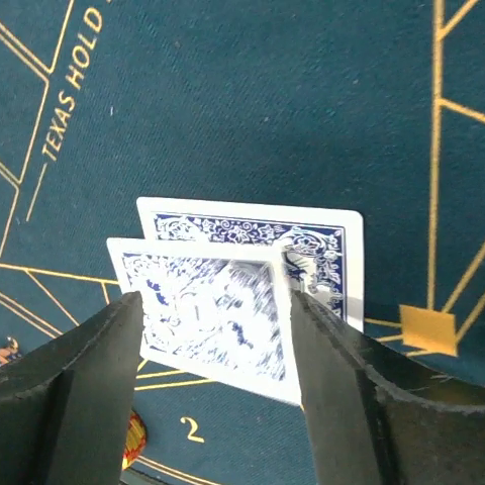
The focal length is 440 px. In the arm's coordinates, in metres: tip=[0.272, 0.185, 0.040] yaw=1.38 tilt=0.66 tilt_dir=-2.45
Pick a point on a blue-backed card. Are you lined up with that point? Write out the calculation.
Blue-backed card: pixel (212, 287)
Going straight down, the gripper lands at: (247, 294)
Error right in the picture ≈ -0.016 m
Error up in the picture ≈ -0.001 m
Picture right, in the arm's axes = (cos(yaw), sin(yaw)) = (cos(1.38), sin(1.38)) = (0.190, 0.982)
Picture up, in the arm's axes = (-sin(yaw), cos(yaw)) = (-0.982, 0.190)
Move = error right * picture right + error up * picture up = -0.016 * (0.190, 0.982) + (-0.001) * (-0.982, 0.190) = (-0.002, -0.016) m
Target = tip + move = (0.272, 0.185) + (-0.002, -0.016) = (0.270, 0.169) m
Distance to move = sqrt((-0.002)^2 + (-0.016)^2) = 0.016 m
Lined up (within 0.02 m)? 0.016 < 0.02, so yes
